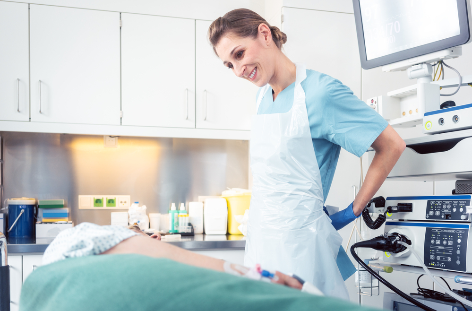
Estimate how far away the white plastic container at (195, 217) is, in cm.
228.1
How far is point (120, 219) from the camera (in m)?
2.217
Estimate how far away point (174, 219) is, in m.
2.244
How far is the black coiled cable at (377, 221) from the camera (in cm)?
122.3
